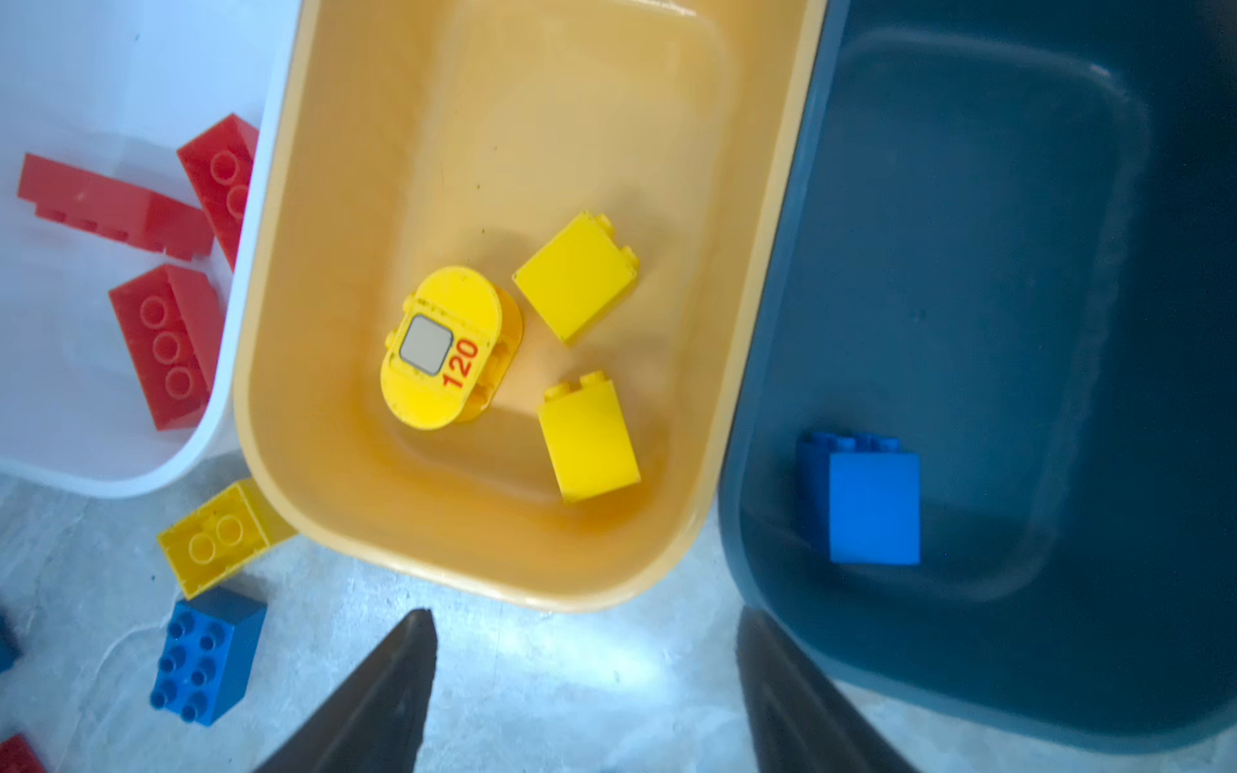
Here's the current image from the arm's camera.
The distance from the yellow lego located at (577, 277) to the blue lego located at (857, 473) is 4.9in.
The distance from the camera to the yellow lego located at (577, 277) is 6.6in.
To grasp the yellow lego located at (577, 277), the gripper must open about 1.5in.
